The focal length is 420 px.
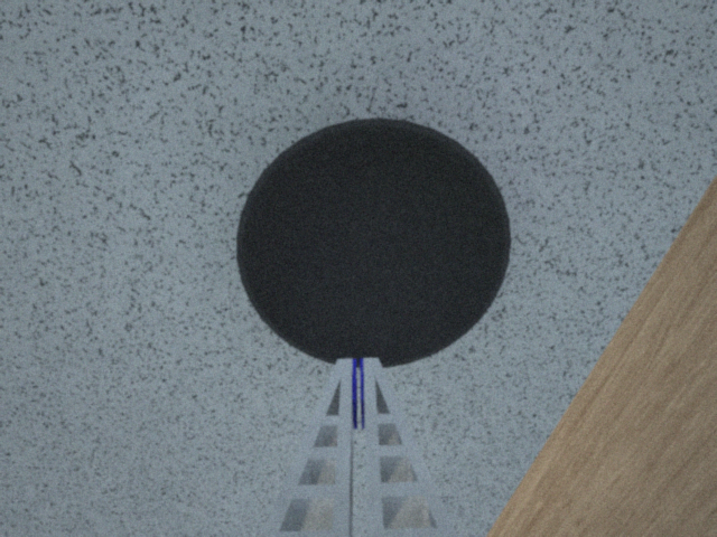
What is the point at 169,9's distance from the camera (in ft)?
0.685

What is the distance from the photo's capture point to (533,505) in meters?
1.859

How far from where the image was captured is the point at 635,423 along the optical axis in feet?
5.418

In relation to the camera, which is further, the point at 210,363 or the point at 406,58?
the point at 210,363

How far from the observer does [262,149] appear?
0.240m

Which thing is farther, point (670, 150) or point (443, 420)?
point (443, 420)

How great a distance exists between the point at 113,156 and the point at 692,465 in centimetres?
235.4

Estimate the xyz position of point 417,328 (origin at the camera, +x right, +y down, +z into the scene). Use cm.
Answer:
(3.5, 3.6, 25.3)

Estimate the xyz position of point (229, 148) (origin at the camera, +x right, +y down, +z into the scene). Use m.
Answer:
(-0.073, -0.068, 0.239)

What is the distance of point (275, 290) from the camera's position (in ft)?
0.784

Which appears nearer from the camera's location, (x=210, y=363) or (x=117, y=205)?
(x=117, y=205)

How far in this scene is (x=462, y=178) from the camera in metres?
0.219

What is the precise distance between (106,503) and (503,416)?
1.153 feet

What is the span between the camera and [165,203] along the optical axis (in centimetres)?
25.2

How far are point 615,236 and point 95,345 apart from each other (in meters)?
0.359

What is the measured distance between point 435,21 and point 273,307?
0.171 metres

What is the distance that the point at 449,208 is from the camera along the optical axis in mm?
243
